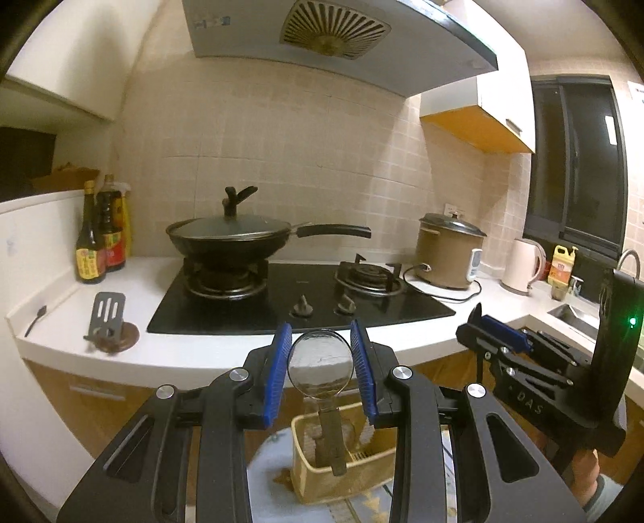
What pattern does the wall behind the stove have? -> The wall has a grid of small, square beige tiles.
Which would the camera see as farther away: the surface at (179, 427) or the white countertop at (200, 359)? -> white countertop at (200, 359)
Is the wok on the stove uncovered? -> No, the wok has a lid on it.
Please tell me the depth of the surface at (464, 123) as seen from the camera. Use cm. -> 82.9
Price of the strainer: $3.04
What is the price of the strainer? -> The strainer costs $3.04.
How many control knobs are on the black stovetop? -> Two knobs.
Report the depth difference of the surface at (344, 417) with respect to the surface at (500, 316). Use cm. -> -35.9
